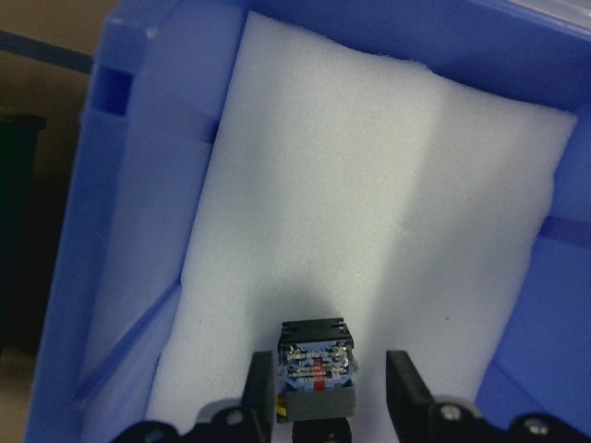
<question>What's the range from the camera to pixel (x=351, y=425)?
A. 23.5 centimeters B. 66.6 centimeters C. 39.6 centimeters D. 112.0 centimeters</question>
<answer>A</answer>
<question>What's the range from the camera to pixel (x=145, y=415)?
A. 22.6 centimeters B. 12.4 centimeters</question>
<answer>A</answer>
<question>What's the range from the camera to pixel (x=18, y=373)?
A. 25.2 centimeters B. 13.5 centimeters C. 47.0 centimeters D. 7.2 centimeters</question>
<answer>A</answer>
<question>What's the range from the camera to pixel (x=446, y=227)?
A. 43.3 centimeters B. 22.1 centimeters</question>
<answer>B</answer>
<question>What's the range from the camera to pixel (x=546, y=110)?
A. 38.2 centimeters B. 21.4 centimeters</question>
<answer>B</answer>
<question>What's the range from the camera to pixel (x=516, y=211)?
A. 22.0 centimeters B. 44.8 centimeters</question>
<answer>A</answer>
